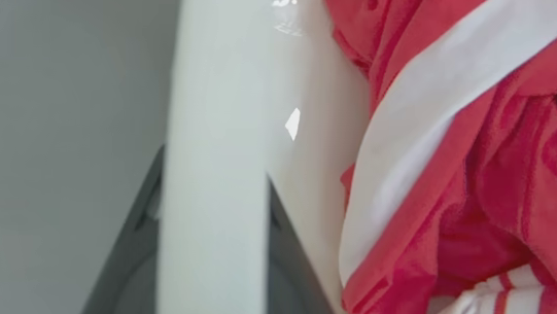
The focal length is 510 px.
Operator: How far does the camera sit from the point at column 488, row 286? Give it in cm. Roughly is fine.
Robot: roughly 18 cm
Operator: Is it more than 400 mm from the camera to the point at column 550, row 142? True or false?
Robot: false
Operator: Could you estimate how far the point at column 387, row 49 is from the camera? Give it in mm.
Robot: roughly 184 mm
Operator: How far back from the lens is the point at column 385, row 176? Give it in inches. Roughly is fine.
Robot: roughly 6 in
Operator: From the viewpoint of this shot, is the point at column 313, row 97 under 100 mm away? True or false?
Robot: false
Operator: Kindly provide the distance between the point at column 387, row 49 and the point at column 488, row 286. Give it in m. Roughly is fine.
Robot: roughly 0.09 m
